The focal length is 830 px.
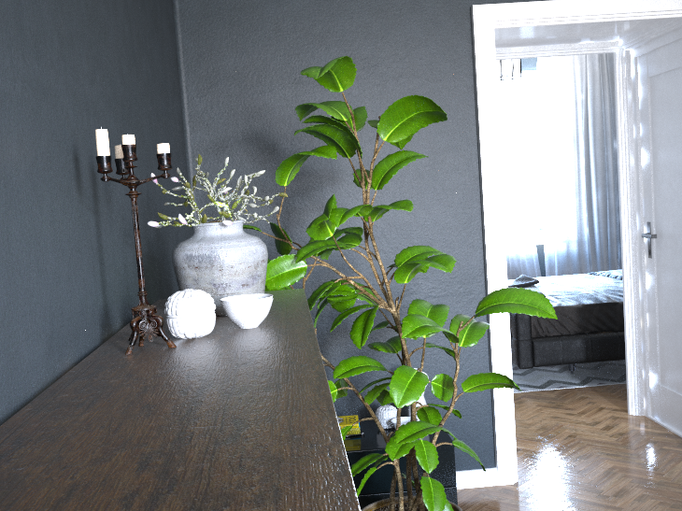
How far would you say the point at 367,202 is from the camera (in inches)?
110

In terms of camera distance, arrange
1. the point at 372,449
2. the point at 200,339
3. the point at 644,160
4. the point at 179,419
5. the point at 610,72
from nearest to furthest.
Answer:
the point at 179,419 → the point at 200,339 → the point at 372,449 → the point at 644,160 → the point at 610,72

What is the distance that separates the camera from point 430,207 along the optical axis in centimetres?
392

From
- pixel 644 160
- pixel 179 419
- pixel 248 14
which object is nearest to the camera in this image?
pixel 179 419

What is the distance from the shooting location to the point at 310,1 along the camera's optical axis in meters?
3.82

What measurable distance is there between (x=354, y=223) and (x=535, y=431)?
6.07 feet

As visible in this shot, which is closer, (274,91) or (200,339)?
(200,339)

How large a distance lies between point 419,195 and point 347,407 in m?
1.07

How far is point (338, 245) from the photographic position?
2.77 m

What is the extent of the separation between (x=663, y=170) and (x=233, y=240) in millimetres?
3299

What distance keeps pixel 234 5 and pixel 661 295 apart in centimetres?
283

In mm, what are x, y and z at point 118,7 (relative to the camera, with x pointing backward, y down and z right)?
(-2366, -704, -634)

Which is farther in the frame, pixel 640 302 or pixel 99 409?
pixel 640 302

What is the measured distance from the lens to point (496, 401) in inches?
156

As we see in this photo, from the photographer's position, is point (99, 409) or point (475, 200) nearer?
point (99, 409)

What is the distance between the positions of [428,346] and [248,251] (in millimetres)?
1108

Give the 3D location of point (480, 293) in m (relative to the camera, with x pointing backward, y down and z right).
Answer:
(-3.97, 0.18, 0.67)

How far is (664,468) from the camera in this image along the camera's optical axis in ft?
13.4

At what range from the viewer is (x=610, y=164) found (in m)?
8.58

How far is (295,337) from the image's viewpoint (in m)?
1.66

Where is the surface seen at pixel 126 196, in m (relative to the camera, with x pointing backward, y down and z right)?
(-2.26, -0.16, -0.59)

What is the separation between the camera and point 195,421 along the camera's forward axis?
1062 millimetres

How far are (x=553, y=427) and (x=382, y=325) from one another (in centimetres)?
233
